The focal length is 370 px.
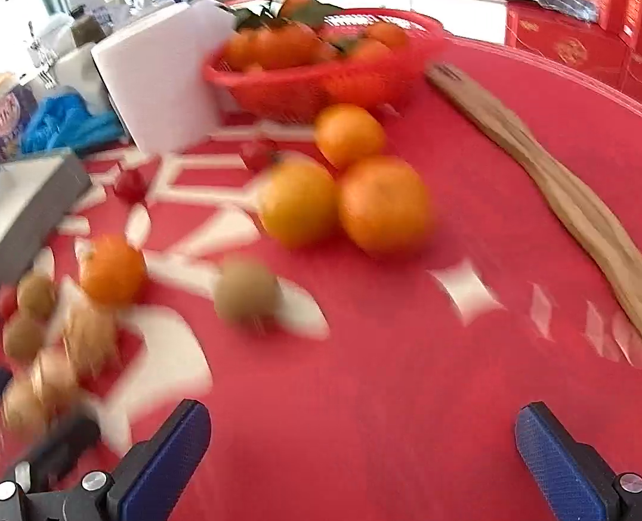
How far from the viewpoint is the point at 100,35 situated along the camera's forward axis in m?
0.257

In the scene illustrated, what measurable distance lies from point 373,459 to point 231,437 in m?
0.052

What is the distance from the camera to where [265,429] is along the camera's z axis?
120 millimetres

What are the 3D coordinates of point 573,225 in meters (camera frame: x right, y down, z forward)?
(0.115, -0.019, 0.141)

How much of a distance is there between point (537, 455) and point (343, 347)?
0.079m

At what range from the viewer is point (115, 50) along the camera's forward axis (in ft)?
0.608

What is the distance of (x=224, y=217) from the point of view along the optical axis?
0.193 meters

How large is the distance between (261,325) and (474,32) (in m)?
1.524

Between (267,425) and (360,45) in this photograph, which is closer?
(267,425)

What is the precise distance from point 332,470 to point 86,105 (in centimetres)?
37.9

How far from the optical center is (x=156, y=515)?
0.069 metres

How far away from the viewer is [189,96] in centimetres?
22.9

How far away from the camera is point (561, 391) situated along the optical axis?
10.6 centimetres

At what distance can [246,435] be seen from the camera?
119 millimetres

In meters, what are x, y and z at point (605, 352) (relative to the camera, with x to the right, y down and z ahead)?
(0.111, 0.034, 0.110)

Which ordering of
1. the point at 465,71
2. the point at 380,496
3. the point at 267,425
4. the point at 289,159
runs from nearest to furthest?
the point at 380,496 < the point at 267,425 < the point at 289,159 < the point at 465,71

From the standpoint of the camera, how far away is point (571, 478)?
0.060m

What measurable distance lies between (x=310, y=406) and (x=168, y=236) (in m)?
0.126

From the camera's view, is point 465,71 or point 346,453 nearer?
point 346,453

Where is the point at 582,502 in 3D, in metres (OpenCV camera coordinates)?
(0.057, 0.053, 0.053)

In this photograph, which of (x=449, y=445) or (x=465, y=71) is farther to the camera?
(x=465, y=71)

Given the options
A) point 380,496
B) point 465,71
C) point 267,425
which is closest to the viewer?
point 380,496

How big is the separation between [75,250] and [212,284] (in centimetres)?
12.6
